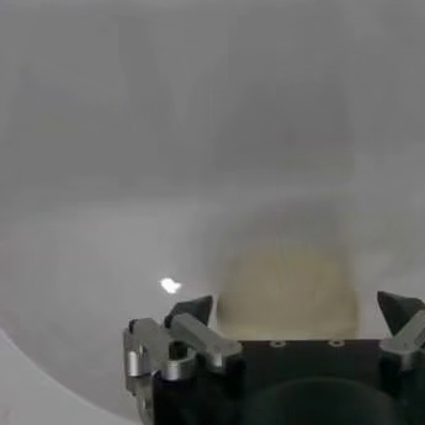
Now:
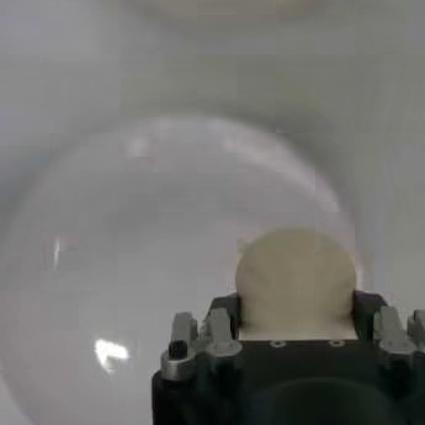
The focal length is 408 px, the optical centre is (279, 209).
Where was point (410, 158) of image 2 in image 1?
out of view
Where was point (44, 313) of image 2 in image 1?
[19, 176]
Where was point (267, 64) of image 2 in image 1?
out of view
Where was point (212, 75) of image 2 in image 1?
out of view
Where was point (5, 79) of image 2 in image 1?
out of view
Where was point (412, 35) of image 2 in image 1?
out of view
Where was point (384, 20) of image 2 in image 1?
out of view
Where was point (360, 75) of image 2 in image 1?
out of view
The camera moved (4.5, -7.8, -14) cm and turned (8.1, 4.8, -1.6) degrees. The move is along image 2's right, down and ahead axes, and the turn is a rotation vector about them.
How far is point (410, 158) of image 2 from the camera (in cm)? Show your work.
Same point in image 1: out of view, so can't triangulate
Depth ≈ 42.4 cm
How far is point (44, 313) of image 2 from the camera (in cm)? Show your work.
Same point in image 1: (19, 176)
Lens distortion: small
With the camera's turn undone = (19, 176) rotated by (-8.1, -4.8, 1.6) degrees = (-31, 225)
Parallax in y = 225 − 313 = -88 px
Pixels from centre = 225 − 209 = 16 px
Depth = (focal length × move down − pixels from centre × move ahead) ÷ parallax = (408 × (-7.8) − 16 × (-14)) ÷ (-88) = (-3182.4 − (-224)) ÷ (-88) = -2958.4 ÷ (-88) = 33.6 cm
